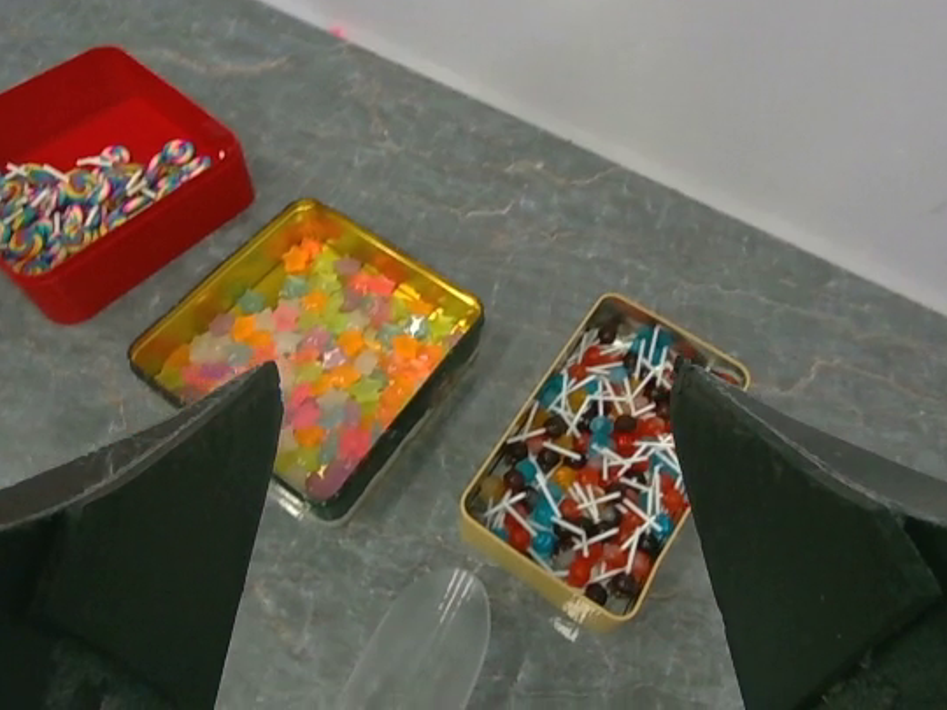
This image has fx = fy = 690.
how far sideways is the small yellow tin at (369, 333) from the tool tip
Tell me briefly. 8.0cm to the left or so.
What lateral correction lines the TCP up with the translucent plastic scoop at (423, 656)? Tell me briefly. Probably 3.3cm to the left.
how far do the fingers have to go forward to get to the gold tin at (477, 535)
Tell me briefly. Something like 7.0cm.
In the approach direction, what's the distance between the fingertips and the small yellow tin at (369, 333)? Tell me briefly. Approx. 21.6cm.
Is the translucent plastic scoop at (423, 656) beyond where the jaws end up after a 3.1cm advance along their pointing direction? nope
